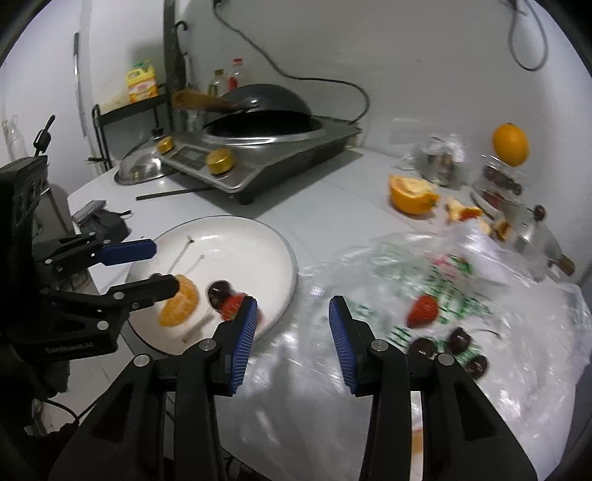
From where this photo was taken, how far away is point column 133, row 182? Measure in cm. Use a full sentence. The photo places point column 133, row 182 at a depth of 46.0 centimetres.
Okay, how far behind point column 355, row 291 does point column 403, row 77 sit? Measure in cm. Use a full sentence. Along the viewing axis, point column 403, row 77 lies beyond point column 355, row 291 by 19.6 centimetres.
distance camera point column 285, row 247
Measure in cm. Use a full sentence. By my estimate, point column 285, row 247 is 23.7 centimetres from the camera.
Tell me the distance from the viewpoint to point column 420, row 161. Measure in cm. Use a full sentence. Point column 420, row 161 has a depth from the camera of 46.8 centimetres.
How far is point column 248, row 254 from me, looking through this camera? Measure in cm. Use a full sentence. Relative to the camera, point column 248, row 254 sits at a depth of 26.3 centimetres.
Find the depth of point column 123, row 110. Measure in cm. Use a full sentence. The camera's distance to point column 123, row 110 comes out to 62.7 centimetres.
